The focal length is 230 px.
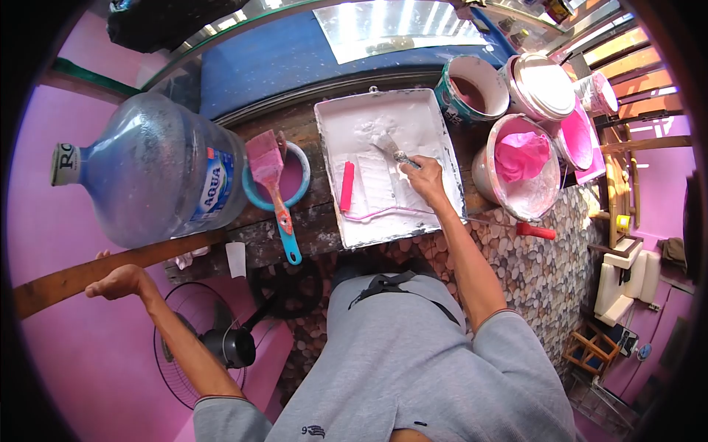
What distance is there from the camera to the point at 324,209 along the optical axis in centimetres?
55.1

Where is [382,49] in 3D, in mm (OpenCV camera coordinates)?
(108, -717, 707)

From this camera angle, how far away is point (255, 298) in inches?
51.74

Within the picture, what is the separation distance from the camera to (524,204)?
1.521 ft

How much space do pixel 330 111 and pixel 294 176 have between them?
17.7cm

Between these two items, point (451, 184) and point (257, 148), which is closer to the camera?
point (257, 148)

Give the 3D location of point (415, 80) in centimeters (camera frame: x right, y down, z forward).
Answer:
(15.8, -38.6, 49.6)

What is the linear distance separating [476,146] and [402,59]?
0.995 feet

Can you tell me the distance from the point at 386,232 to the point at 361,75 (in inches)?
15.43

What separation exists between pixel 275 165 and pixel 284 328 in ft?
4.104

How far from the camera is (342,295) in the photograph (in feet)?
1.696

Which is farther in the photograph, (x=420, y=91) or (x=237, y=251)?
(x=237, y=251)

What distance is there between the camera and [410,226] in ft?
1.625

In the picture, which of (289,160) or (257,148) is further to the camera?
(289,160)

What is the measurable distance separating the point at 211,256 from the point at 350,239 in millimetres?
425

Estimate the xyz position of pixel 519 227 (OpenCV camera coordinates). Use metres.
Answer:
(0.413, 0.002, 0.462)

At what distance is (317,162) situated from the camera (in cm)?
54.5

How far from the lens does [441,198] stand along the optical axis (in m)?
0.374

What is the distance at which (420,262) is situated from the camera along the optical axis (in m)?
0.734

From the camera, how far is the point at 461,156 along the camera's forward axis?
1.759 feet

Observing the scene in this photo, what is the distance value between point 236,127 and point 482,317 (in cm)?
71.0
